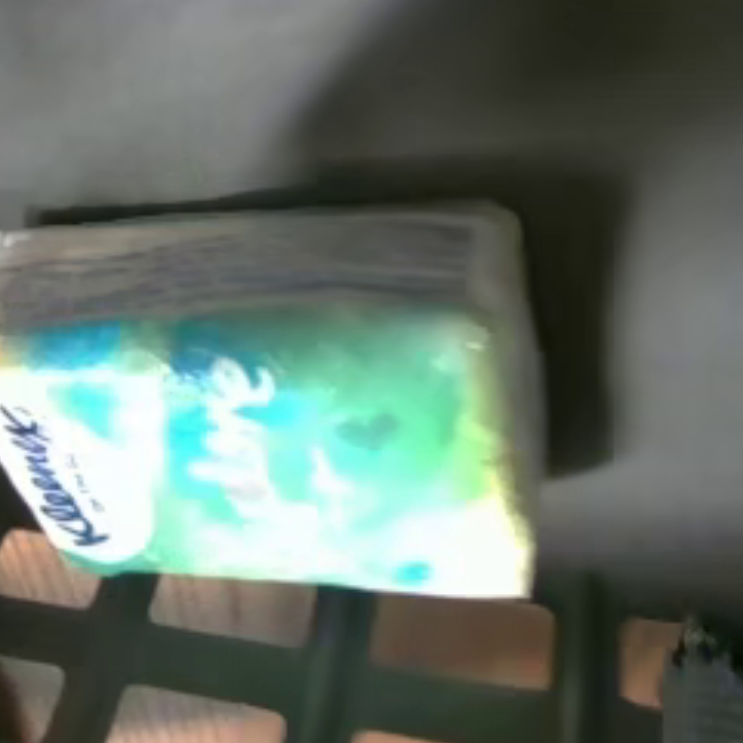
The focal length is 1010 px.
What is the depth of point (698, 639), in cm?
9.0
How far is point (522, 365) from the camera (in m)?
0.118
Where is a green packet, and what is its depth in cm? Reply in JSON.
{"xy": [251, 380], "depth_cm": 12.0}
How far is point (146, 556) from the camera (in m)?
0.148
